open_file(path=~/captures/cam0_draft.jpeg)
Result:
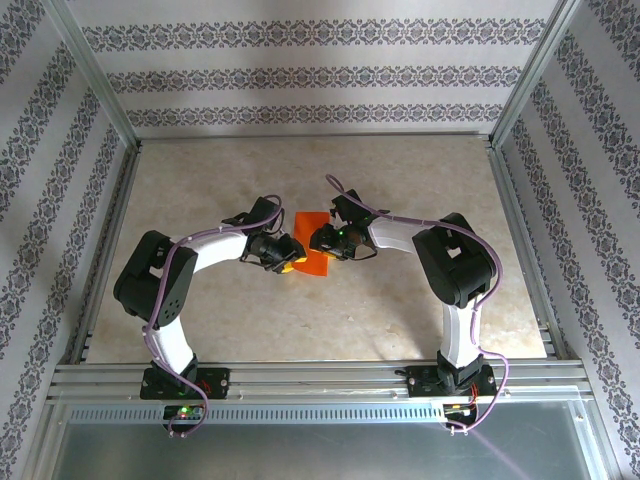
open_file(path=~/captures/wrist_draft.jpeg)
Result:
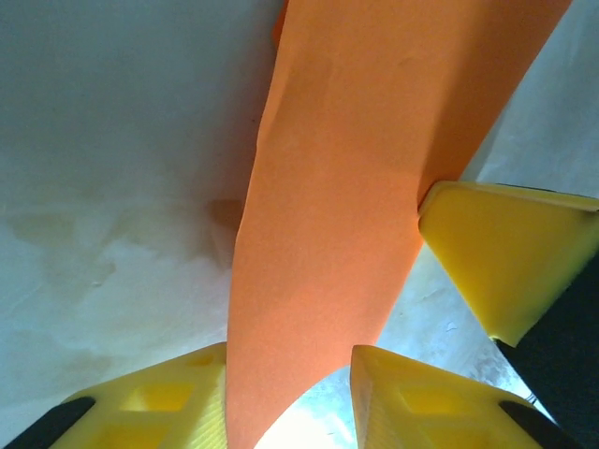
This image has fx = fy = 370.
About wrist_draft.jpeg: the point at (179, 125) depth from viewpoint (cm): 7.2
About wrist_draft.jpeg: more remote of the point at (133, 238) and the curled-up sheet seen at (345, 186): curled-up sheet seen at (345, 186)
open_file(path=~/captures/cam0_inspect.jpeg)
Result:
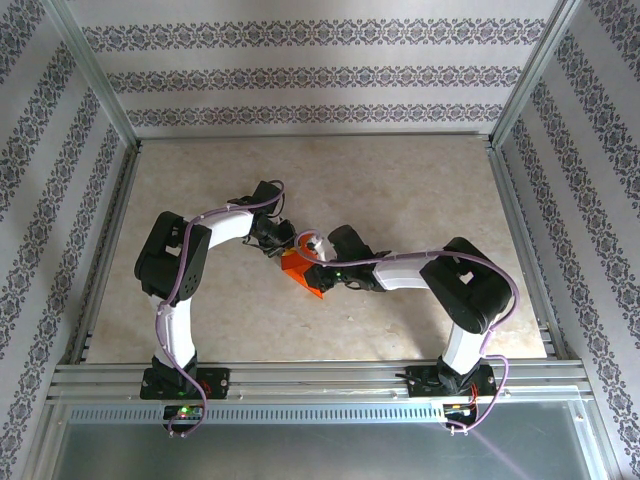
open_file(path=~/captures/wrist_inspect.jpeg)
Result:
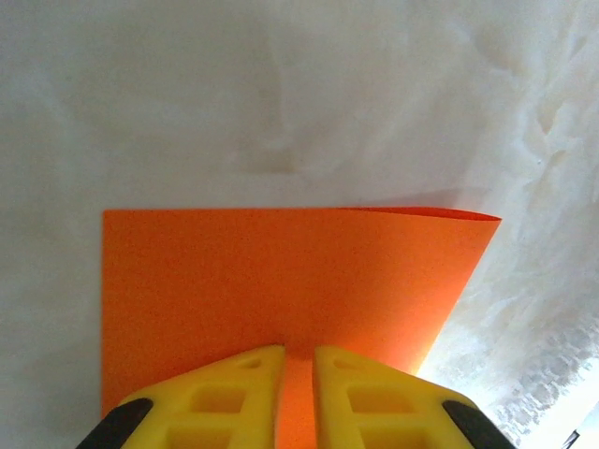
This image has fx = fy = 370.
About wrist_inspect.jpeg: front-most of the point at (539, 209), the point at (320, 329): point at (320, 329)
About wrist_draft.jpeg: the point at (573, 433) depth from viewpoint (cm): 7.5
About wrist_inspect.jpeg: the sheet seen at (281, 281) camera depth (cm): 7.9
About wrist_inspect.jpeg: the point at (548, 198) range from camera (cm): 12.9
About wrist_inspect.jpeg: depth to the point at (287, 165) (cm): 6.7
